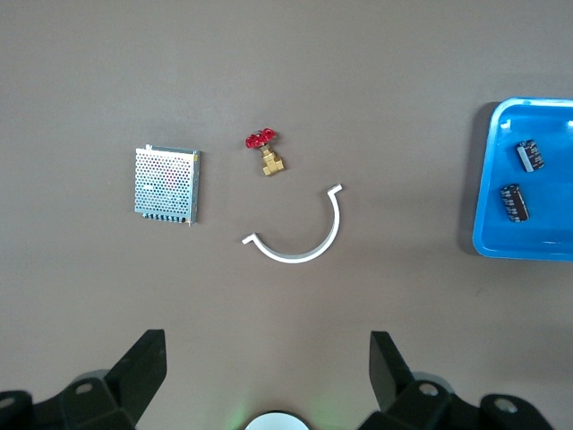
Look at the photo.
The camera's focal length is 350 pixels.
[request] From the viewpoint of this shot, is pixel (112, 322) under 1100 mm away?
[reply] Yes
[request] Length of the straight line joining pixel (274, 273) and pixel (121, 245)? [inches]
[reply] 11.6 in
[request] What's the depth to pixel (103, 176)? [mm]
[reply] 627 mm
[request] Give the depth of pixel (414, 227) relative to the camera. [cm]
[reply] 62.2 cm
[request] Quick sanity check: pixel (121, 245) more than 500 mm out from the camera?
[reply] Yes
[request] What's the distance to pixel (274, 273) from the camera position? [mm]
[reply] 650 mm
